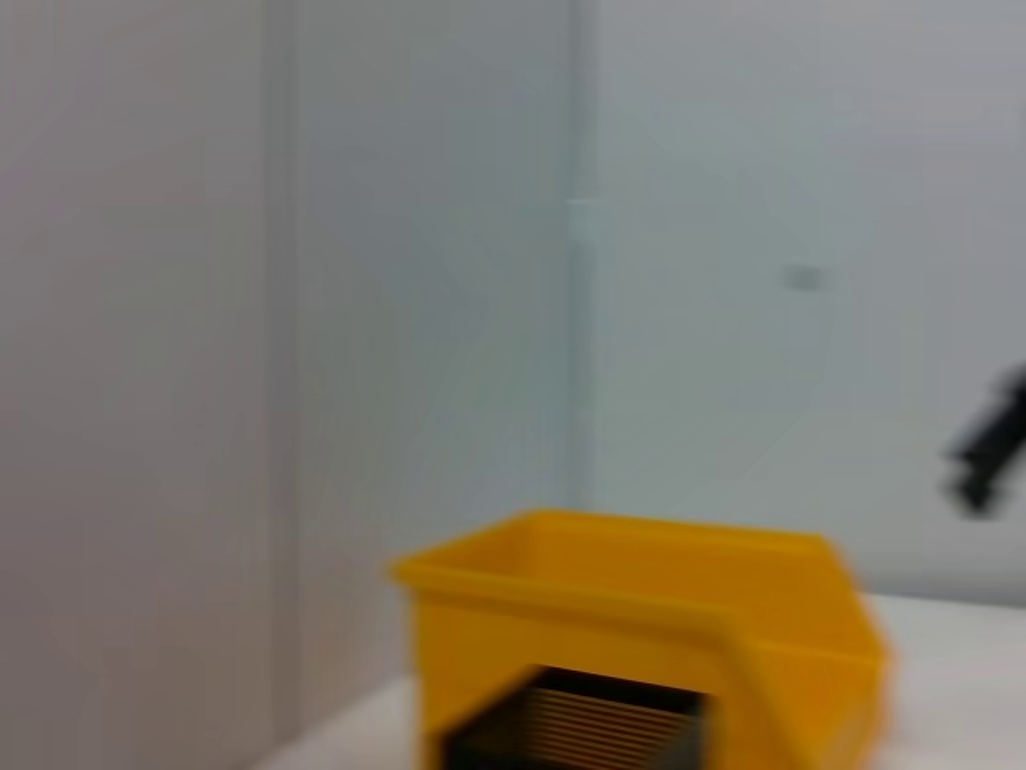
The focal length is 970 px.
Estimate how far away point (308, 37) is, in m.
0.583
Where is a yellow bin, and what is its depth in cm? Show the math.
Location: (775, 640)
Edge pixels: (417, 640), (882, 640)
Size in the image = 882 - 417 = 465 px
True size ~ 23.2 cm
Distance = focal length * true size / size in the image = 970 * 23.2 / 465 = 48.4 cm
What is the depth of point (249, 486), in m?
0.536
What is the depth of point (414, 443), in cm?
67.6
